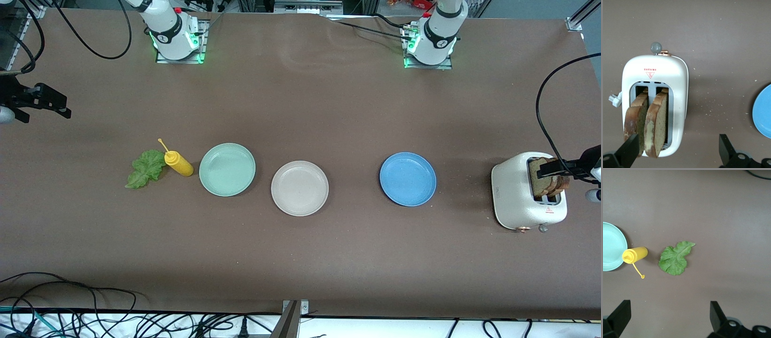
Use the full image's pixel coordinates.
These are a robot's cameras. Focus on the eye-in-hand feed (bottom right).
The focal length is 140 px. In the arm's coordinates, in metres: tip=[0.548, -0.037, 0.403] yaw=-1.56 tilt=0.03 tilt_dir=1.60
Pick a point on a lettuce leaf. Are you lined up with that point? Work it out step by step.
Lettuce leaf: at (674, 258)
Spot straight below the gripper: (679, 258)
Error right in the image ≈ -0.020 m
Error up in the image ≈ -0.002 m
Image right, in the arm's axes = (cos(yaw), sin(yaw)) = (cos(-1.56), sin(-1.56)) = (0.011, -1.000)
Image up, in the arm's axes = (-sin(yaw), cos(yaw)) = (1.000, 0.011)
Move = error right * image right + error up * image up = -0.020 * (0.011, -1.000) + (-0.002) * (1.000, 0.011) = (-0.002, 0.020) m
New position = tip + move = (0.548, -0.037) + (-0.002, 0.020) = (0.546, -0.017) m
Distance to move = sqrt((-0.002)^2 + 0.020^2) = 0.02010 m
Lined up (within 0.02 m)? 0.02010 >= 0.02, so no
